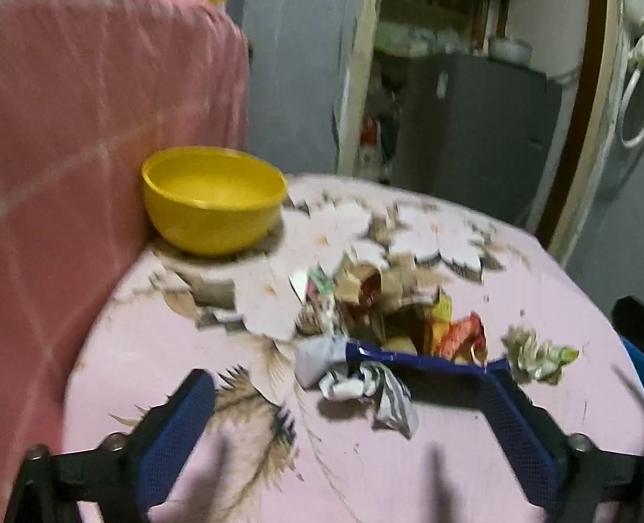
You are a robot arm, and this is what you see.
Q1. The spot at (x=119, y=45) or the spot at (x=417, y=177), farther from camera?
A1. The spot at (x=417, y=177)

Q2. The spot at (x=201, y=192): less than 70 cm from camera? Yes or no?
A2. Yes

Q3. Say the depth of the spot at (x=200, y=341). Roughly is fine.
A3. 19 cm

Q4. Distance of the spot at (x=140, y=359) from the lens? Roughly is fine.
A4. 17 cm

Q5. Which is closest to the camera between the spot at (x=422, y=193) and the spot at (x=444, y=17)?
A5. The spot at (x=422, y=193)

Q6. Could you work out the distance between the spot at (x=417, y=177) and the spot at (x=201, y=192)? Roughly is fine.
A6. 107 cm

